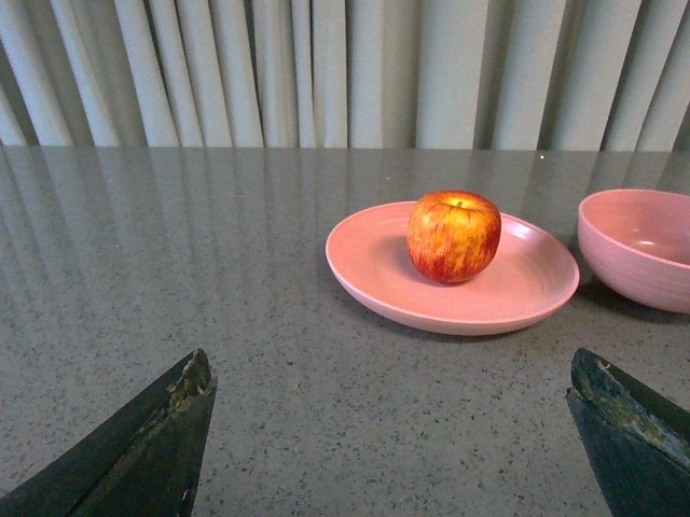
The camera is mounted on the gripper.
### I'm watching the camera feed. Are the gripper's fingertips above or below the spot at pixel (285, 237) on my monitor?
below

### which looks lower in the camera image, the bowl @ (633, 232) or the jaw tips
the jaw tips

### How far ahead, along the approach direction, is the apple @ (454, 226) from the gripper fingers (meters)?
0.196 meters

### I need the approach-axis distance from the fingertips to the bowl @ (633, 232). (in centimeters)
26.8 centimeters

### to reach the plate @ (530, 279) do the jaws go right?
yes

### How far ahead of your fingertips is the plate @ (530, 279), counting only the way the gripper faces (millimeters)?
209 millimeters

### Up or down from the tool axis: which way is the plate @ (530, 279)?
down

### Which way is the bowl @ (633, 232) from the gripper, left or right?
right

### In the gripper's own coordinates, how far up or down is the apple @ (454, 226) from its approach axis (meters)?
down by 0.058 meters

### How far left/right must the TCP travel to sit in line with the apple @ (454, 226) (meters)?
right by 0.068 meters

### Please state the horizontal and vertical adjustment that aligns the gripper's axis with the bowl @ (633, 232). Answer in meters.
right by 0.251 meters, down by 0.097 meters

